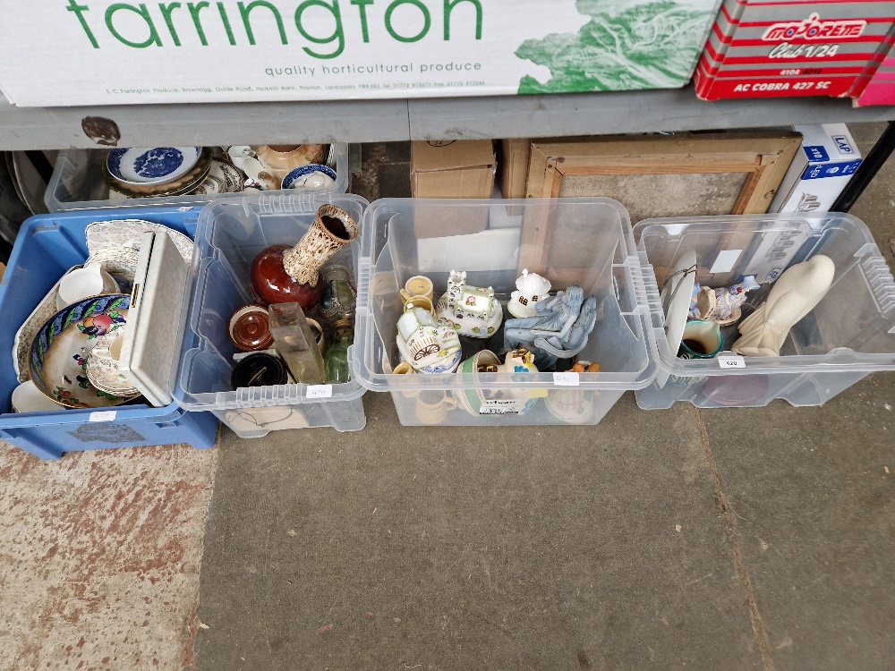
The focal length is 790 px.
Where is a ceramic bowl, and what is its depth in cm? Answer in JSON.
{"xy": [75, 351], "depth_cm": 127.9}
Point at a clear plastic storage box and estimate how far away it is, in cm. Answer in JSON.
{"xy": [498, 266], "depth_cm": 139.3}
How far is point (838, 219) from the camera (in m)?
1.290
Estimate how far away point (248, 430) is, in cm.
129.3
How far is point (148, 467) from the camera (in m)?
1.289
